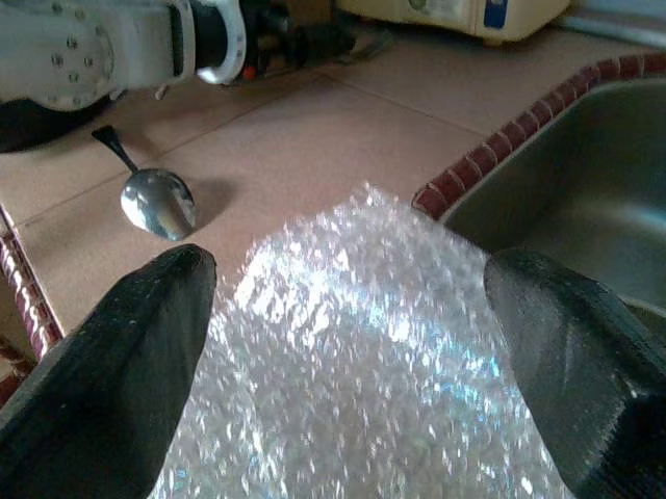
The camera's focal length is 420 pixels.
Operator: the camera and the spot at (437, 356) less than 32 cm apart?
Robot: yes
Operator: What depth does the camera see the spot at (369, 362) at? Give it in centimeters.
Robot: 15.8
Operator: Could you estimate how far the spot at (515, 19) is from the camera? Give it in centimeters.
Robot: 34.1
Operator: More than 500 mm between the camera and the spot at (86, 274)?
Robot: no
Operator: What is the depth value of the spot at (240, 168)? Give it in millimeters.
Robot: 308
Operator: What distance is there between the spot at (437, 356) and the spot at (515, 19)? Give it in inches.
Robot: 12.5
